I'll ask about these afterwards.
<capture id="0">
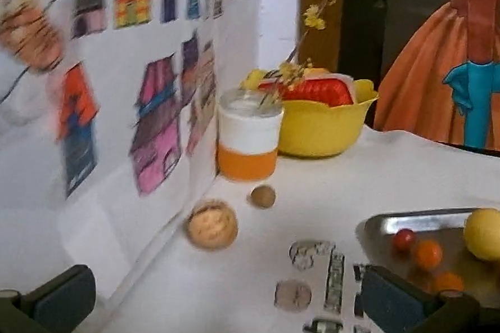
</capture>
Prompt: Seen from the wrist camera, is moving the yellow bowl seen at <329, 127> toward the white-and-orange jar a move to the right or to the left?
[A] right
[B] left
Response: [B] left

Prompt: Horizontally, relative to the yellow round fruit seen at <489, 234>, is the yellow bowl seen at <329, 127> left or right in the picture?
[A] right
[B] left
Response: [B] left

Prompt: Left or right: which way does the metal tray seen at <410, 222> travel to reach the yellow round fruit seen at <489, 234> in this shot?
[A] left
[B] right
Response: [B] right

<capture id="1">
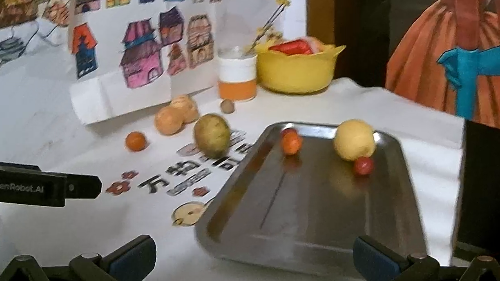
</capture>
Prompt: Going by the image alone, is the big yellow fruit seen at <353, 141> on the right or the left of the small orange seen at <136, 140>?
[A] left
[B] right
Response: [B] right

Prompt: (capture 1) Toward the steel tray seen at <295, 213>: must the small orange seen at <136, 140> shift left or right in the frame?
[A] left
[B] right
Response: [B] right

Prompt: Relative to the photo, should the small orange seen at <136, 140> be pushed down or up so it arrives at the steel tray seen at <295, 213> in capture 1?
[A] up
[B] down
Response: [B] down

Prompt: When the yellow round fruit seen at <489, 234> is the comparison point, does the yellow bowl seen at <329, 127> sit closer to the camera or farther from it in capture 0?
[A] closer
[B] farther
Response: [B] farther

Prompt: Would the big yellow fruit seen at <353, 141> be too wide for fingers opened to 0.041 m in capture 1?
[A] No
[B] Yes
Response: [B] Yes

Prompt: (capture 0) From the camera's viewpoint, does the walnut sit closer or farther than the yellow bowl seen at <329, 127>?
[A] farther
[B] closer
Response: [B] closer

